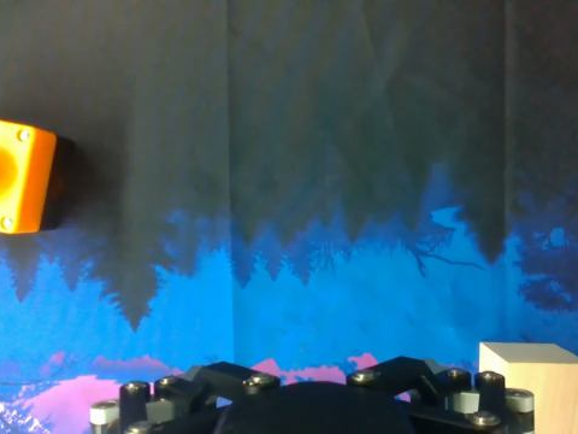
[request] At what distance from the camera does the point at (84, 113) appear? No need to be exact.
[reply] Roughly 431 mm
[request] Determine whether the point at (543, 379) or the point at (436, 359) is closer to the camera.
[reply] The point at (543, 379)
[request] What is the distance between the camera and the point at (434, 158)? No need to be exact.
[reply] Roughly 419 mm
